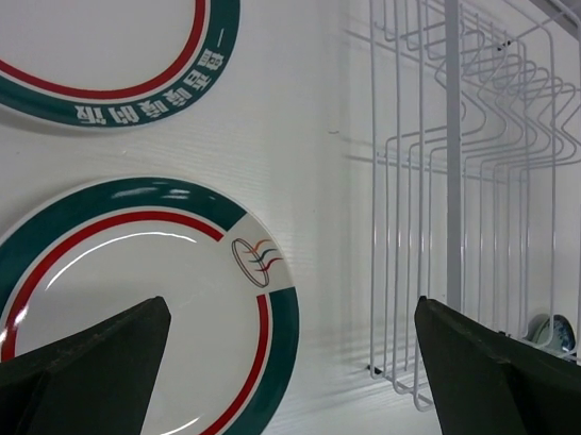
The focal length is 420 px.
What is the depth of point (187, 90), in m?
0.256
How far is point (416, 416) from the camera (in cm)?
42.5
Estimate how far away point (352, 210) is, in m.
0.367
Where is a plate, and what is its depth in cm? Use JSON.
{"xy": [116, 244], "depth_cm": 25.0}
